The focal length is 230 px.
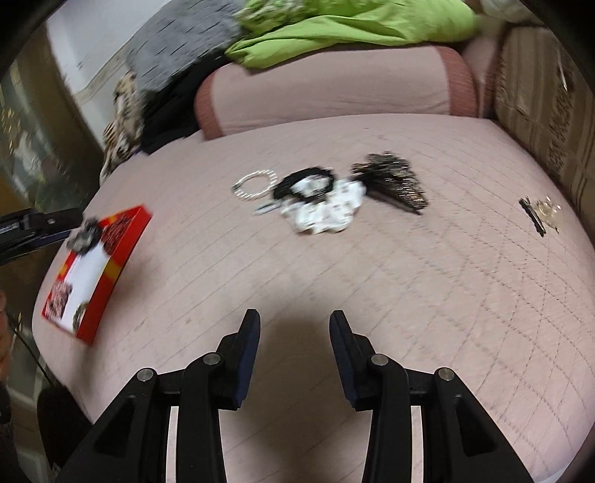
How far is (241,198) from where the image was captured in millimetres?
323

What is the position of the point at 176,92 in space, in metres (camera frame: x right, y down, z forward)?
(-0.386, -0.540, 0.534)

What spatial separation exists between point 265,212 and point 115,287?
0.264m

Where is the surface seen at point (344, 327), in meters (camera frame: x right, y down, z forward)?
(0.023, 0.032, 0.098)

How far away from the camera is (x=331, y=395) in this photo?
142 mm

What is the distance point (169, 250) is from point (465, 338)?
1.168 ft

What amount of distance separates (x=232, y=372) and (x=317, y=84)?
585 mm

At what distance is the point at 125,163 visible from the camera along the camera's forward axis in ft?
2.274

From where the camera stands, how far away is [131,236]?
0.314 metres

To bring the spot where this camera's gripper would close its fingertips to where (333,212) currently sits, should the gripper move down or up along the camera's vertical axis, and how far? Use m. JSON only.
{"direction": "up", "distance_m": 0.081}

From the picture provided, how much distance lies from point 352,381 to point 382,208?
216mm

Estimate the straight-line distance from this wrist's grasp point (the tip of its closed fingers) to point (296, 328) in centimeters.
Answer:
6.0

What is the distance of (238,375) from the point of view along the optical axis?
7.2 cm

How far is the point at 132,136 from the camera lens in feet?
2.172

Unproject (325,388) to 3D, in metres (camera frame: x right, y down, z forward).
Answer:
(0.023, 0.097, 0.147)

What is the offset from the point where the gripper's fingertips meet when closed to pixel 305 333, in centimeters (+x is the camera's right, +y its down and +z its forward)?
(0.8, 2.7, 5.0)

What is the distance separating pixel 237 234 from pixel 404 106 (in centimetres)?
49.7

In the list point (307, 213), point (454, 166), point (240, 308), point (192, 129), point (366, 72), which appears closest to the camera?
point (240, 308)

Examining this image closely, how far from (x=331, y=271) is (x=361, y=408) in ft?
0.500

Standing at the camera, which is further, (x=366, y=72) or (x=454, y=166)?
(x=366, y=72)

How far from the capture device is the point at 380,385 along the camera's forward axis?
0.212 ft

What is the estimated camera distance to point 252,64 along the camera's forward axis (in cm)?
41.7

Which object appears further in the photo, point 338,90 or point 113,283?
point 338,90

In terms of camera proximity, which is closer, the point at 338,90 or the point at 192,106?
the point at 338,90

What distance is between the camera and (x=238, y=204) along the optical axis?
1.029 ft

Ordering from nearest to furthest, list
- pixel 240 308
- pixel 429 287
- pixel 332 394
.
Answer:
pixel 332 394 → pixel 429 287 → pixel 240 308

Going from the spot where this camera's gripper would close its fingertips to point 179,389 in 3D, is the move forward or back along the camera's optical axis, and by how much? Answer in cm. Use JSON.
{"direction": "back", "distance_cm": 6.5}
